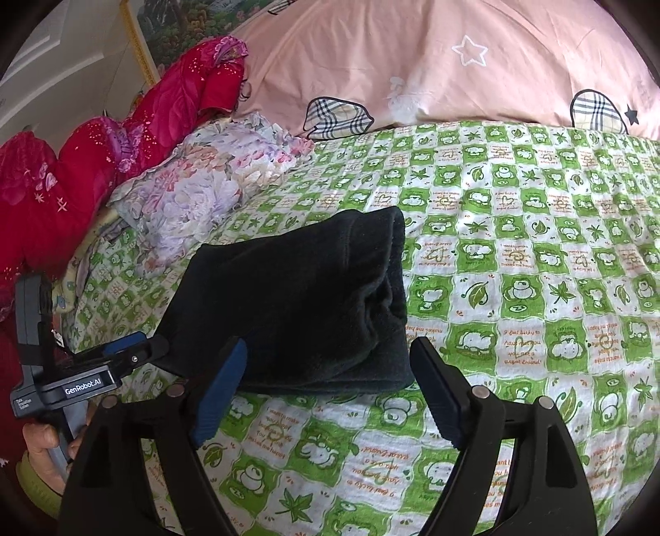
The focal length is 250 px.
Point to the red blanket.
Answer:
(83, 165)

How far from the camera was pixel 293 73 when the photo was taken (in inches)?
16.56

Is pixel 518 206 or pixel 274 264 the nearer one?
pixel 274 264

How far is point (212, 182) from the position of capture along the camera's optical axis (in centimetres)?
45.9

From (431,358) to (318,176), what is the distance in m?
0.402

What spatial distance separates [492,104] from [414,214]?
270 millimetres

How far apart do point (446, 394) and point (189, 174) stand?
557 mm

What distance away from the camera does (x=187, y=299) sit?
0.233 m

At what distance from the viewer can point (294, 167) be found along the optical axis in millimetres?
506

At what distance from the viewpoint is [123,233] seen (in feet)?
1.481

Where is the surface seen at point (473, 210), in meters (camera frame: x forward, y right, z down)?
(0.251, 0.168, -0.071)

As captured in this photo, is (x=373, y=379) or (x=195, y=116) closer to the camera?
(x=373, y=379)

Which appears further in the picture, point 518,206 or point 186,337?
point 518,206

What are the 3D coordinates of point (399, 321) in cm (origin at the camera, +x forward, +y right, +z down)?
(12.5, 3.7, 2.5)

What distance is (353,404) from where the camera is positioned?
158 mm

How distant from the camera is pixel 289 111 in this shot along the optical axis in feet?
1.681

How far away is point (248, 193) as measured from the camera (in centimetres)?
47.2

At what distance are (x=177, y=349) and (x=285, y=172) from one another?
1.365 feet
